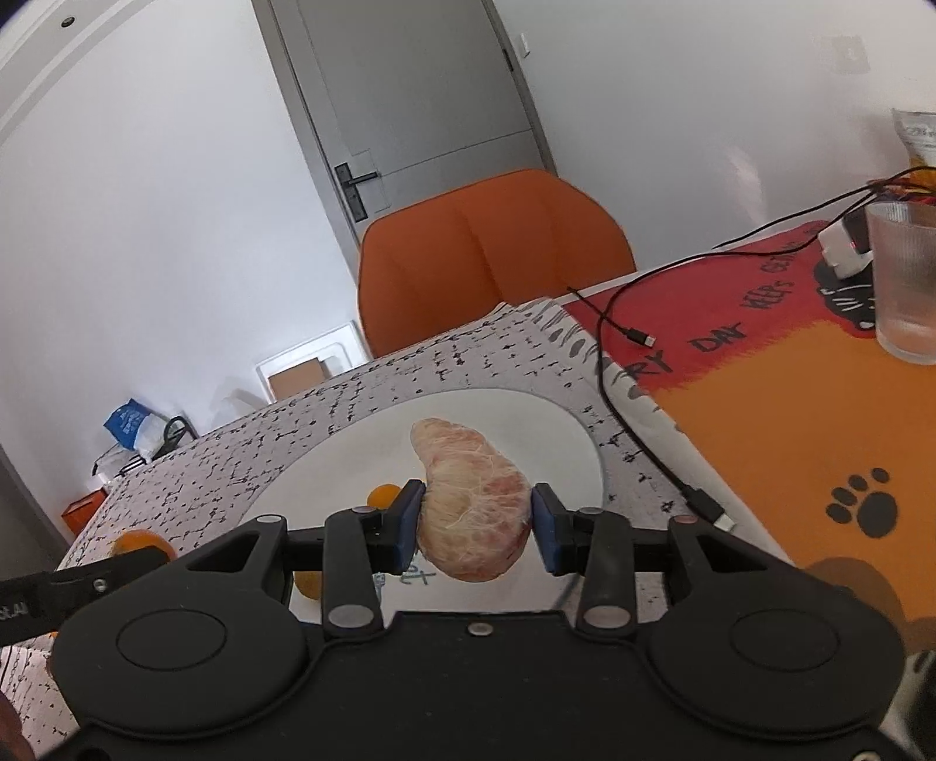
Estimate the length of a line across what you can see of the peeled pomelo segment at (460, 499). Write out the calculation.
Physical span ≈ 3.1 cm
Endpoints: (422, 502), (530, 495)
Span in pixels = √((530 - 422)² + (502 - 495)²) = 108 px
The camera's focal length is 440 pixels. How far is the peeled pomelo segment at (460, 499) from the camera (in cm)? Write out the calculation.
Depth = focal length · physical span / span in pixels = 440 · 3.1 / 108 = 12.6 cm
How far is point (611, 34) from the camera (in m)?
0.78
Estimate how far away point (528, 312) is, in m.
0.48
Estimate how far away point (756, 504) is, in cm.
17.4
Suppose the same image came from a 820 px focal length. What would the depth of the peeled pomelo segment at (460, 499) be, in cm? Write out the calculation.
Depth = focal length · physical span / span in pixels = 820 · 3.1 / 108 = 23.5 cm
